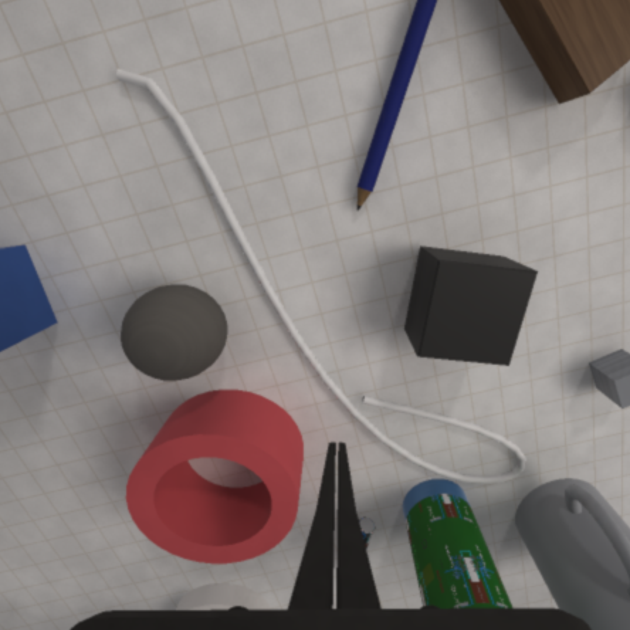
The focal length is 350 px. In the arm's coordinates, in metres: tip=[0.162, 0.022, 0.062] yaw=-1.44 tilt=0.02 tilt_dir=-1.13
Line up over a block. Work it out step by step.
Block: pixel (467, 305)
Where the gripper would land: (335, 319)
Gap right in the picture ≈ 0.073 m
Gap up in the picture ≈ 0.027 m
Picture right, in the arm's axes = (cos(yaw), sin(yaw)) = (cos(-1.44), sin(-1.44)) = (0.130, -0.991)
Picture up, in the arm's axes = (-sin(yaw), cos(yaw)) = (0.991, 0.130)
Move = gap right × picture right + gap up × picture up = 0.073 × (0.130, -0.991) + 0.027 × (0.991, 0.130) = (0.036, -0.069) m
Target = tip + move = (0.162, 0.022) + (0.036, -0.069) = (0.198, -0.047) m
Distance to move = √(0.036² + (-0.069)²) = 0.078 m
Already lined up (within 0.02 m)? 0.078 ≥ 0.02, so no
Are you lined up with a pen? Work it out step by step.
Pen: pixel (400, 80)
Where the gripper would land: (335, 319)
Gap right in the picture ≈ 0.033 m
Gap up in the picture ≈ 0.145 m
Picture right, in the arm's axes = (cos(yaw), sin(yaw)) = (cos(-1.44), sin(-1.44)) = (0.130, -0.991)
Picture up, in the arm's axes = (-sin(yaw), cos(yaw)) = (0.991, 0.130)
Move = gap right × picture right + gap up × picture up = 0.033 × (0.130, -0.991) + 0.145 × (0.991, 0.130) = (0.148, -0.014) m
Target = tip + move = (0.162, 0.022) + (0.148, -0.014) = (0.310, 0.008) m
Distance to move = √(0.148² + (-0.014)²) = 0.149 m
Lined up (within 0.02 m)? 0.149 ≥ 0.02, so no
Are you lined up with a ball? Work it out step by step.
Ball: pixel (173, 332)
Where the gripper would land: (335, 319)
Gap right in the picture ≈ -0.086 m
Gap up in the picture ≈ 0.013 m, ignoring height (the point only appears below the landing spot because of the viewpoint)
Picture right, in the arm's axes = (cos(yaw), sin(yaw)) = (cos(-1.44), sin(-1.44)) = (0.130, -0.991)
Picture up, in the arm's axes = (-sin(yaw), cos(yaw)) = (0.991, 0.130)
Move = gap right × picture right + gap up × picture up = -0.086 × (0.130, -0.991) + 0.013 × (0.991, 0.130) = (0.002, 0.087) m
Target = tip + move = (0.162, 0.022) + (0.002, 0.087) = (0.164, 0.109) m
Distance to move = √(0.002² + 0.087²) = 0.087 m
Lined up (within 0.02 m)? 0.087 ≥ 0.02, so no
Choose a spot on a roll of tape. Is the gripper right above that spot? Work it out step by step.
Roll of tape: pixel (206, 505)
Where the gripper would land: (335, 319)
Gap right in the picture ≈ -0.096 m
Gap up in the picture ≈ -0.145 m
Picture right, in the arm's axes = (cos(yaw), sin(yaw)) = (cos(-1.44), sin(-1.44)) = (0.130, -0.991)
Picture up, in the arm's axes = (-sin(yaw), cos(yaw)) = (0.991, 0.130)
Move = gap right × picture right + gap up × picture up = -0.096 × (0.130, -0.991) + (-0.145) × (0.991, 0.130) = (-0.156, 0.076) m
Target = tip + move = (0.162, 0.022) + (-0.156, 0.076) = (0.006, 0.098) m
Distance to move = √((-0.156)² + 0.076²) = 0.174 m
Lined up (within 0.02 m)? 0.174 ≥ 0.02, so no
